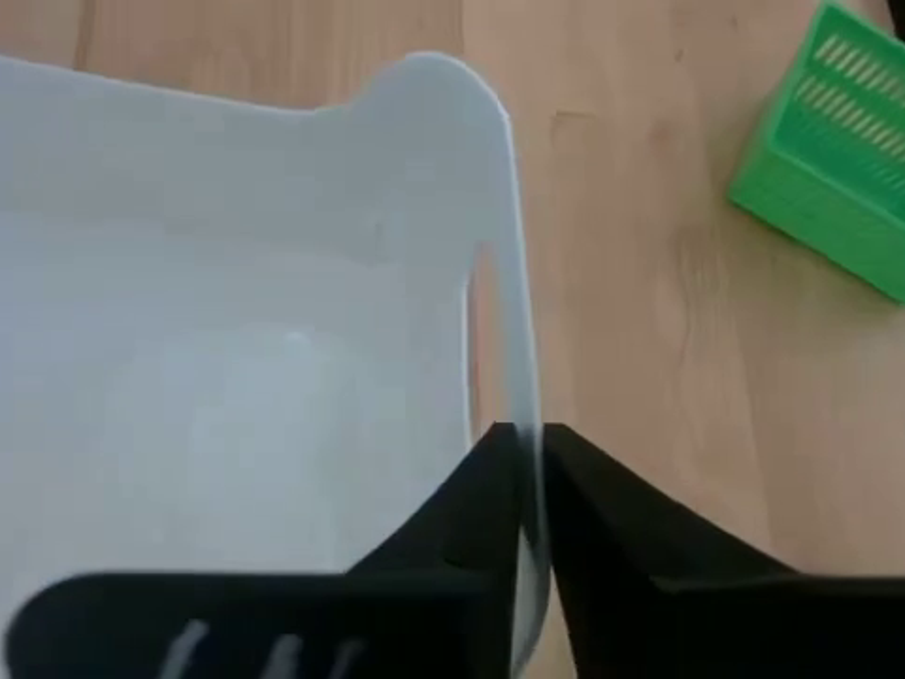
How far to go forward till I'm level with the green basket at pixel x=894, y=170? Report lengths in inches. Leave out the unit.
11.2

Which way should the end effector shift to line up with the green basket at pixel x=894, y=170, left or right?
right

